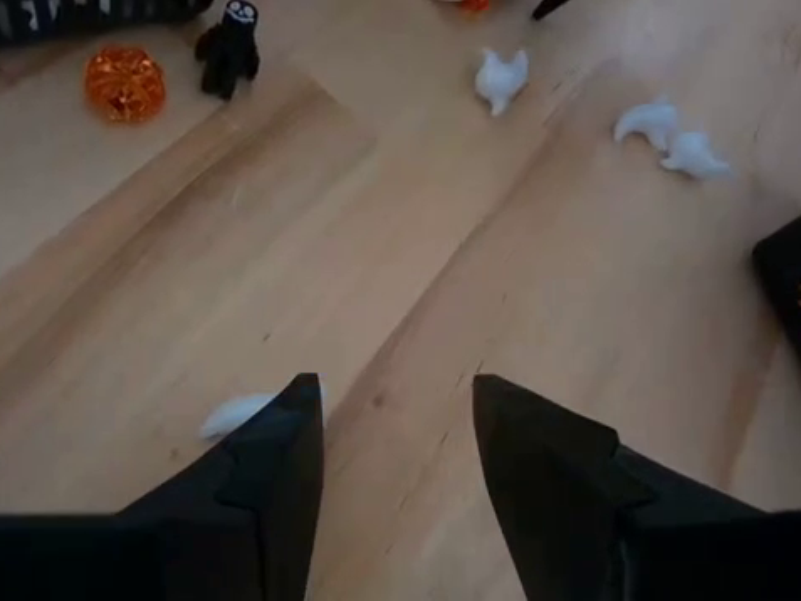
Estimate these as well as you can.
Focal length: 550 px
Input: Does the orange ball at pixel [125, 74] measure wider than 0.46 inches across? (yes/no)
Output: Yes
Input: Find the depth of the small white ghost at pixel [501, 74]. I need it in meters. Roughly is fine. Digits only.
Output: 0.22
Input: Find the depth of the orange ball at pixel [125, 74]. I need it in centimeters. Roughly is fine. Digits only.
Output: 16
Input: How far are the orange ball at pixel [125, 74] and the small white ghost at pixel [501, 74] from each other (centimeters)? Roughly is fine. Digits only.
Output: 14
